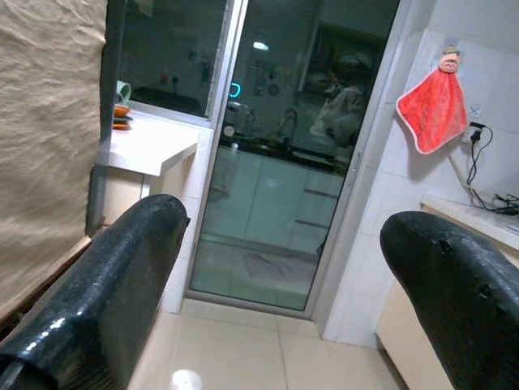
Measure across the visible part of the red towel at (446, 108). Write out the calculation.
Actual span ~ 21.5 cm
Opposite edges: (420, 83), (465, 127)
Apparent span = sqrt((465 - 420)**2 + (127 - 83)**2) = 63 px
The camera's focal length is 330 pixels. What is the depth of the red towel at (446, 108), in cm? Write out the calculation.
Distance = focal length * actual span / apparent span = 330 * 21.5 / 63 = 112.6 cm
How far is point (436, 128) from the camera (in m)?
1.102
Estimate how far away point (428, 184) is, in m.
1.227
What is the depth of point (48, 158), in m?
0.376
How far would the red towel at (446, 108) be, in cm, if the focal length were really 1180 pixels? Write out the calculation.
Distance = focal length * actual span / apparent span = 1180 * 21.5 / 63 = 402.7 cm
